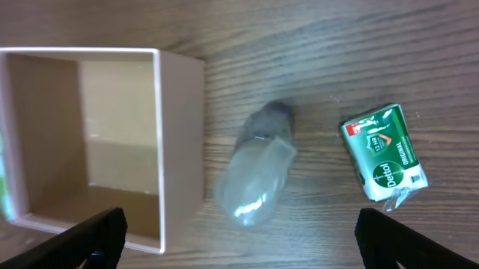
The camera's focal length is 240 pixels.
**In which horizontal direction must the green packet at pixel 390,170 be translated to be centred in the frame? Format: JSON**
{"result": "left"}

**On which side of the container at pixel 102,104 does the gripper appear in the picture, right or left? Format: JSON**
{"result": "right"}

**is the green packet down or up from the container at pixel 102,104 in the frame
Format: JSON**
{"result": "down"}

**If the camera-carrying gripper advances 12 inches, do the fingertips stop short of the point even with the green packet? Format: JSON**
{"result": false}

